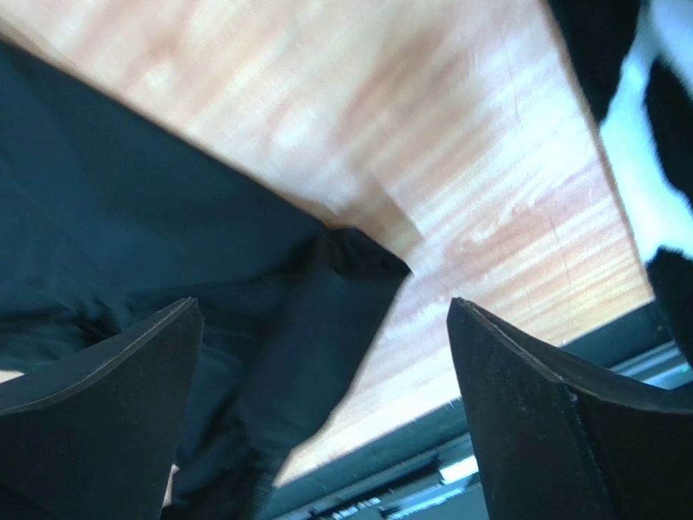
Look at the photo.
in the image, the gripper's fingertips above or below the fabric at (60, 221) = below
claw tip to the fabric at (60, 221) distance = 21.4 centimetres
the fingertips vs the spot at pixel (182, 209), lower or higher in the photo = lower
